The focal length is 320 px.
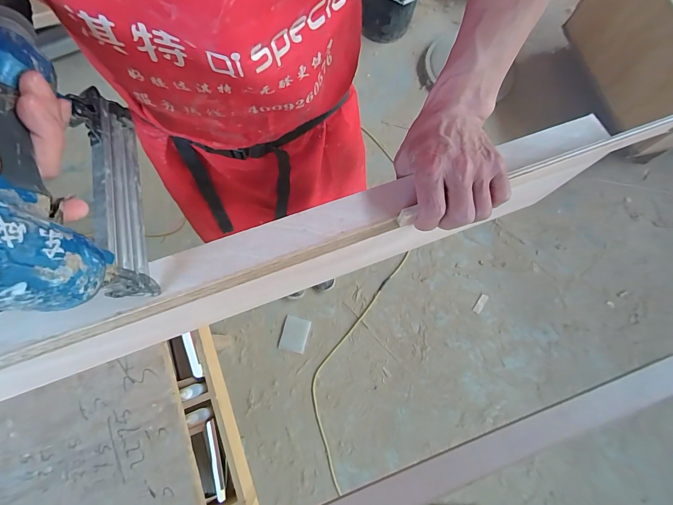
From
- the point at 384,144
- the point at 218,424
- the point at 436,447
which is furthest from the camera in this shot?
the point at 384,144

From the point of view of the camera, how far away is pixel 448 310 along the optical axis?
1.172 m

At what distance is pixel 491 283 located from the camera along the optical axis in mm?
1188

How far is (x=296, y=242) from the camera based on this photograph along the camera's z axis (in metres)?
0.314

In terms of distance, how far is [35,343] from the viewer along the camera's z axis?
0.280m

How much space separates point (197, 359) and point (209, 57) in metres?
0.510

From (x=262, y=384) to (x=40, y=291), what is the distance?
104.4 centimetres

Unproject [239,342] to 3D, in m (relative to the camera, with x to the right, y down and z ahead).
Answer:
(-0.353, 0.330, 1.155)

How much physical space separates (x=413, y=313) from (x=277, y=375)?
0.548 m

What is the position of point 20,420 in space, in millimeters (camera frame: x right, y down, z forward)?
(-392, 209, 392)

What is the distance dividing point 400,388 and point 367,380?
120mm

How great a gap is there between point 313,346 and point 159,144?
0.886 meters

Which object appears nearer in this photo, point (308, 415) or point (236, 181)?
point (236, 181)

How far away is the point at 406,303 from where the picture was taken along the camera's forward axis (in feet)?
3.915

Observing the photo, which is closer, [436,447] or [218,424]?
[218,424]

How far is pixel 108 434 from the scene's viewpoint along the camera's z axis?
0.391 meters

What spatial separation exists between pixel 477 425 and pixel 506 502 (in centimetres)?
26.9

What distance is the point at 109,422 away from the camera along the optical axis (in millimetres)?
395

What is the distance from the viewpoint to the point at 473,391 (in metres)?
1.109

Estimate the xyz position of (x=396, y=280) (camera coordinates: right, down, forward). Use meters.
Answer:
(0.229, 0.108, 1.212)

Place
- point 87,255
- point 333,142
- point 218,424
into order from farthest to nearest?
1. point 218,424
2. point 333,142
3. point 87,255

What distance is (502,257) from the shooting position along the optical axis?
3.989 feet
